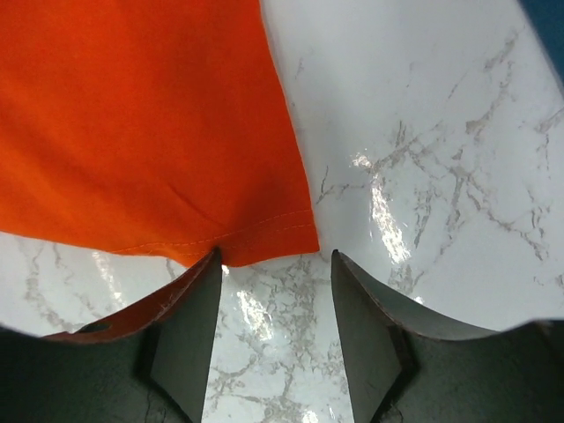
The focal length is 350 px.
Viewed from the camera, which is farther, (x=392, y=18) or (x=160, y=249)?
(x=160, y=249)

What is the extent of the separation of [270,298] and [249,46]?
0.11 m

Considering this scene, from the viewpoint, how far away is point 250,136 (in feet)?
0.47

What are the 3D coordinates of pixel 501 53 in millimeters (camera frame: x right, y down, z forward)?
(86, -62, 133)

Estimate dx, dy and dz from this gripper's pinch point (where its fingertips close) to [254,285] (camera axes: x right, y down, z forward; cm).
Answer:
(-1.0, 1.3, 1.3)

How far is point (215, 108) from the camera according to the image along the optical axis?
140 mm

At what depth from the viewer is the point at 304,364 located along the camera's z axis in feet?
0.55

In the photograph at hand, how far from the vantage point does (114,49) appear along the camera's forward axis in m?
0.14

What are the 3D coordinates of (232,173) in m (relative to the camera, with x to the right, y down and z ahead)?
(-0.020, -0.017, 0.147)

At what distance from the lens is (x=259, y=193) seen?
14.9 cm

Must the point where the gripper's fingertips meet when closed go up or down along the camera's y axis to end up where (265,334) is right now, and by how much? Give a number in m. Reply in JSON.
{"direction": "down", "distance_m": 0.038}

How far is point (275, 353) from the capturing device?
0.551 ft

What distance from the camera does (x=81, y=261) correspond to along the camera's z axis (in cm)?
16.8

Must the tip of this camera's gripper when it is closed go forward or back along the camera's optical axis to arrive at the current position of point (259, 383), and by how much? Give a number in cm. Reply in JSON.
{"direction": "forward", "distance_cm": 2.3}

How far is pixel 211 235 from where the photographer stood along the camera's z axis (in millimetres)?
155

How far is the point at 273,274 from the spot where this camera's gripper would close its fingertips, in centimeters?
1.4

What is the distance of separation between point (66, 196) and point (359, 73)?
0.14 metres

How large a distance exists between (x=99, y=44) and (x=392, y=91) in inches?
4.68

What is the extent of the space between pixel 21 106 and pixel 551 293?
241mm

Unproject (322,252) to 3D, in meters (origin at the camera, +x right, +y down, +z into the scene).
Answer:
(0.019, 0.018, 0.156)

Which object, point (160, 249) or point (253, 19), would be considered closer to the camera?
point (253, 19)

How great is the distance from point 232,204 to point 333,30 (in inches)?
3.24

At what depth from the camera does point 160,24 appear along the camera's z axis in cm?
13.2

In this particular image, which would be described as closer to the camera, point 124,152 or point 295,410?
point 124,152

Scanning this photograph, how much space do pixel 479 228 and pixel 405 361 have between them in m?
0.11
